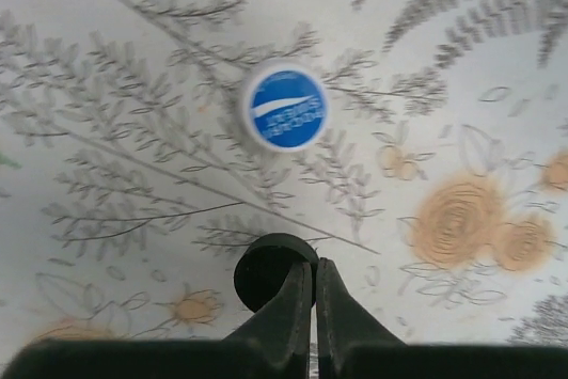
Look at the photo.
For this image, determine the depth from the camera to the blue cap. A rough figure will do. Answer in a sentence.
The camera is separated from the blue cap by 133 mm.
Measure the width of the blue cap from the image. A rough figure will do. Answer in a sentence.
The span of the blue cap from edge to edge is 28 mm.
